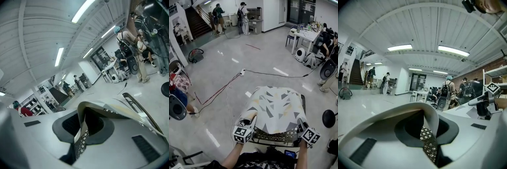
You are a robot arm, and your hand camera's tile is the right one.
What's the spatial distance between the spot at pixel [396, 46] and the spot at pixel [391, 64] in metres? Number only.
2.9
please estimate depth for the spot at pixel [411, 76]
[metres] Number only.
4.8
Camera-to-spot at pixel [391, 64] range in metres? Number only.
3.9
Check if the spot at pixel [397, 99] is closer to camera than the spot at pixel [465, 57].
No.
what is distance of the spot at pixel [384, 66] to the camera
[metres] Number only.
4.0
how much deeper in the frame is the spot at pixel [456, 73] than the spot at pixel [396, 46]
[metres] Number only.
2.2
